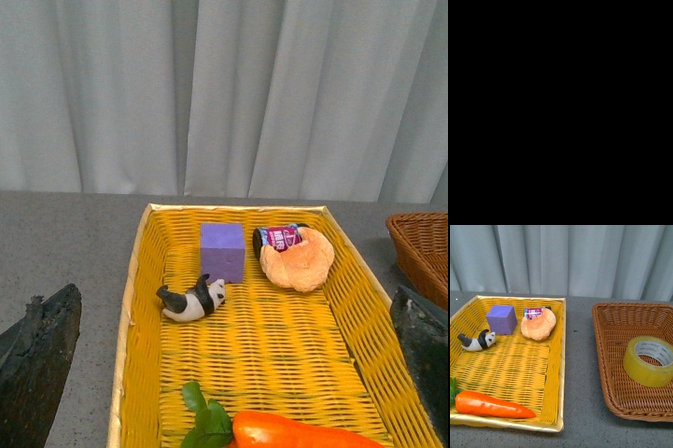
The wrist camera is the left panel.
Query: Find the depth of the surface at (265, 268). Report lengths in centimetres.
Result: 49.9
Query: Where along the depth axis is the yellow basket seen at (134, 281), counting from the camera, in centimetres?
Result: 40.9
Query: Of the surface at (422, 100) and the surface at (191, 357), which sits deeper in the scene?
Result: surface at (422, 100)
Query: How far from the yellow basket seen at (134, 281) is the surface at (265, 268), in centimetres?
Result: 17.8
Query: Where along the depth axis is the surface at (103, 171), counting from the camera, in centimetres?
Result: 69.0
